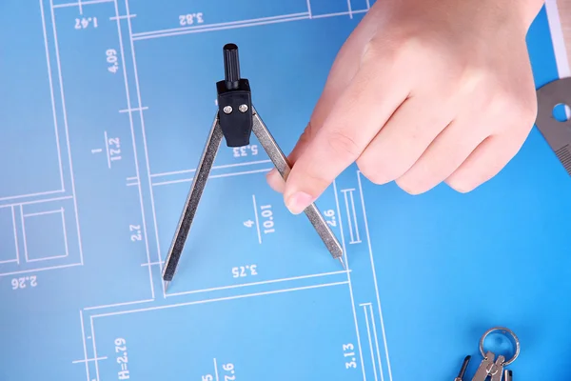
[request] real length of the drawing compass @ (237,135)? Reply in plain English.
[reply] Judging from the image, the drawing compass @ (237,135) is about 11.5 centimeters long.
[request] How long is the compass metal leg @ (193,200) at its longest point? Reply in plain English.
[reply] Along its longest axis, the compass metal leg @ (193,200) measures 8.5 centimeters.
[request] Could a parallel gripper set to 0.9 centimeters close around the key ring @ (505,333)?
[reply] no
